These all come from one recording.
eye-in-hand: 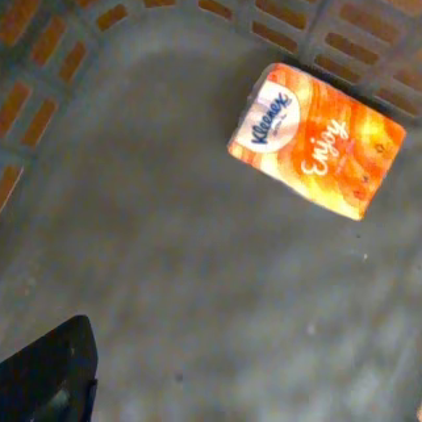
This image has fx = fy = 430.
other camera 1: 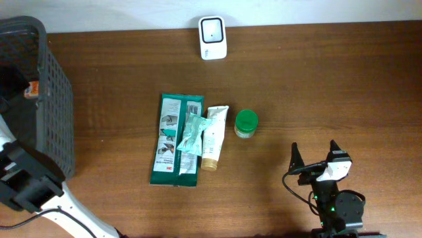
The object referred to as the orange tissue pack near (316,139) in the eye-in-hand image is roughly 0.094m long.
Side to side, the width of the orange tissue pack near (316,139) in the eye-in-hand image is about 0.065m.
